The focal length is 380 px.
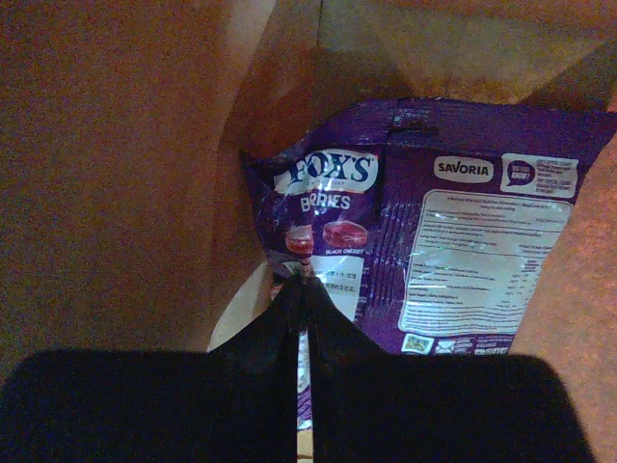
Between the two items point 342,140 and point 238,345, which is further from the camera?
point 342,140

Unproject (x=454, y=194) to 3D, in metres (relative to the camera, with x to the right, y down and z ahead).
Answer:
(0.055, -0.016, 0.142)

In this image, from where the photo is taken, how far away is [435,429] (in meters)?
0.031

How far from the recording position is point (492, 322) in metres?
0.161

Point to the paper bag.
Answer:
[116, 174]

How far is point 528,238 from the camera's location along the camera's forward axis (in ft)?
0.489

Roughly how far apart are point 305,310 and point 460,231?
70mm

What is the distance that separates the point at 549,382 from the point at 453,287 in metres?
0.126

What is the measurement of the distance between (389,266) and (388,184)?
0.033 meters

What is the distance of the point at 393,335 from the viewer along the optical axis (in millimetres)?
159

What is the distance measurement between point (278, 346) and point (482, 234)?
4.06 inches

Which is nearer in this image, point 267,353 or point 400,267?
point 267,353

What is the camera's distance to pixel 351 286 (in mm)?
154

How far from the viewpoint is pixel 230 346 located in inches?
3.16

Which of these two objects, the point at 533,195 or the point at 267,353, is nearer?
the point at 267,353

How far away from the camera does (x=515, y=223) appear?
14.6 cm

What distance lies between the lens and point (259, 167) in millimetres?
148

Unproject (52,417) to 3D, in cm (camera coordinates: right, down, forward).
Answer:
(-2.2, 1.5, 3.1)
